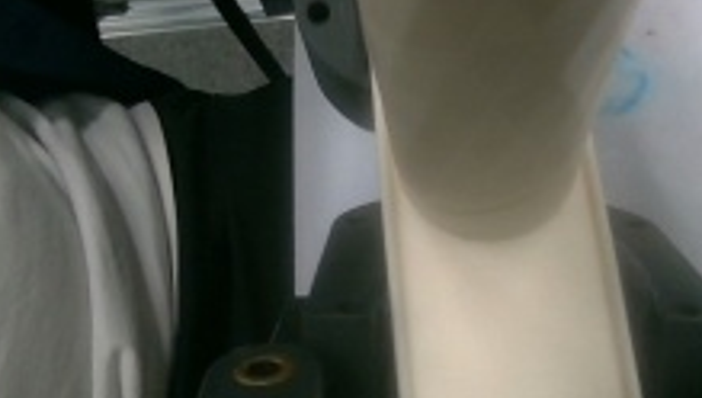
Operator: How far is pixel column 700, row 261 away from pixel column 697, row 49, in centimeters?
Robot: 10 centimeters.
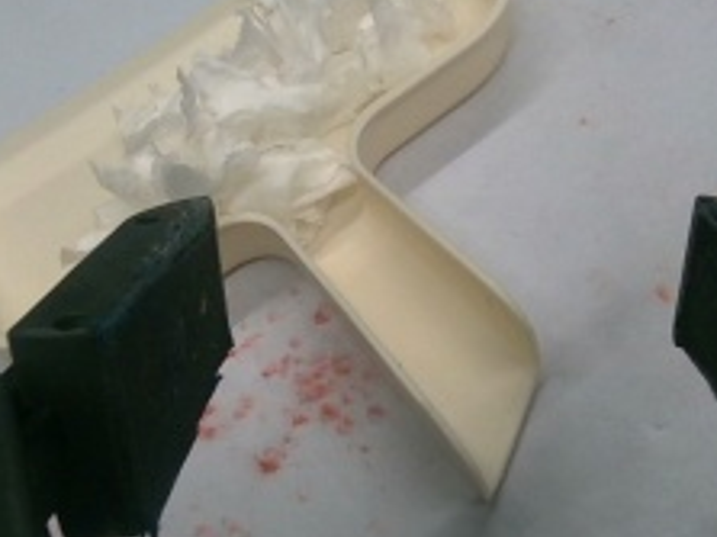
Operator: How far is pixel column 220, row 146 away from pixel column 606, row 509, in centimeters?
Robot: 12 centimeters.
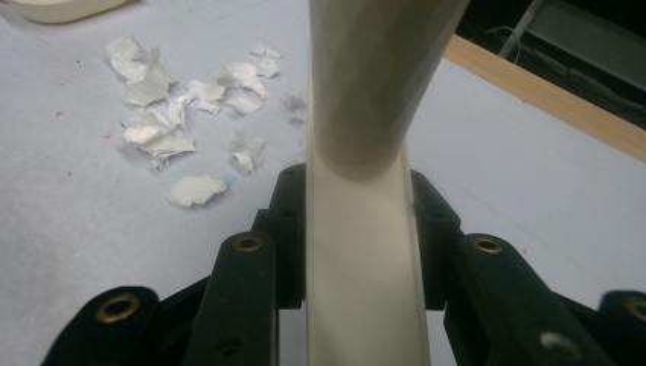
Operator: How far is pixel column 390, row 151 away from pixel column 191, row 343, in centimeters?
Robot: 6 centimeters.
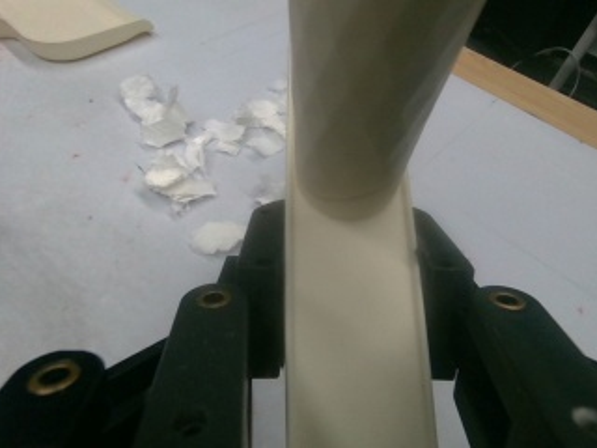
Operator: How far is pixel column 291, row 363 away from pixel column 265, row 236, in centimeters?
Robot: 3 centimeters.
